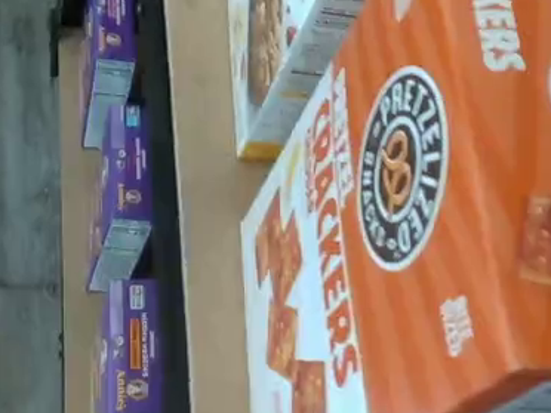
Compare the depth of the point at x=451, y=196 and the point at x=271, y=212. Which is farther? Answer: the point at x=271, y=212
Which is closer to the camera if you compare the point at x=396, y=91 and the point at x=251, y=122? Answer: the point at x=396, y=91
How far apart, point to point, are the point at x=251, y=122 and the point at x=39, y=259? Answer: about 803 mm
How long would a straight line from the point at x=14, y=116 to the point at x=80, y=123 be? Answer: about 122 mm
